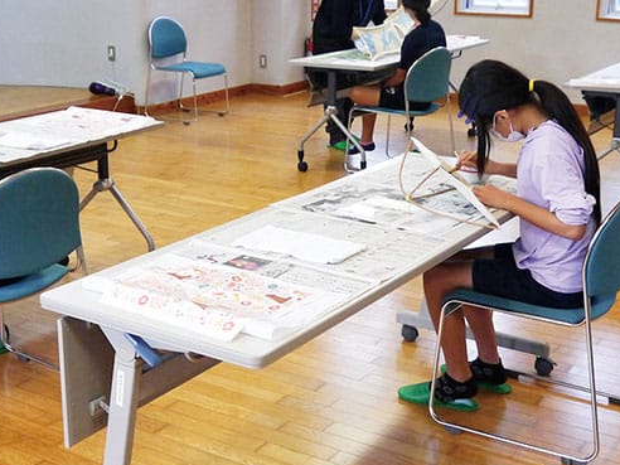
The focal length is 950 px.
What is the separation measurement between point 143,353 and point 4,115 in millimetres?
5036

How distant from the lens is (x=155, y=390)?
2248 mm

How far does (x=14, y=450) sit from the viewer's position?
2.76m

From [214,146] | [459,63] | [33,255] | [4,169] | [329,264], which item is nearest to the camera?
[329,264]

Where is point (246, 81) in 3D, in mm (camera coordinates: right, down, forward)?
(-604, -1431, 8955)

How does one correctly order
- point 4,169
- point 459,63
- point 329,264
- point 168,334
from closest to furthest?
point 168,334 < point 329,264 < point 4,169 < point 459,63

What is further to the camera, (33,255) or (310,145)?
(310,145)

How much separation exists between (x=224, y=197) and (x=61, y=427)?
2.66 metres

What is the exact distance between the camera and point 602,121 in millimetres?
5495

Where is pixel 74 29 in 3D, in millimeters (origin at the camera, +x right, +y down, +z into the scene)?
(-1929, -1667, 7680)

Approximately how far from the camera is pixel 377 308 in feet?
12.8

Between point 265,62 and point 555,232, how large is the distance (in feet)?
21.6

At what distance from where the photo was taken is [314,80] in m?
6.13

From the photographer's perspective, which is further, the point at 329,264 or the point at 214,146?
the point at 214,146

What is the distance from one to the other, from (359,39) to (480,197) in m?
3.73

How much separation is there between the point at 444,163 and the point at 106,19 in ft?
17.3

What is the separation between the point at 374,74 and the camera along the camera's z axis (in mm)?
6157

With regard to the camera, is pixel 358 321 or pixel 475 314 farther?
pixel 358 321

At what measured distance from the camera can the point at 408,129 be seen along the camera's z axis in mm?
6462

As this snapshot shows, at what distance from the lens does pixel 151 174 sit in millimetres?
5967

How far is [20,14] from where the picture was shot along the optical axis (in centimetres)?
783

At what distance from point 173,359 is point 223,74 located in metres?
6.31

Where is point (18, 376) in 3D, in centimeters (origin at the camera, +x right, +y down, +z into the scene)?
(-102, 50, 324)
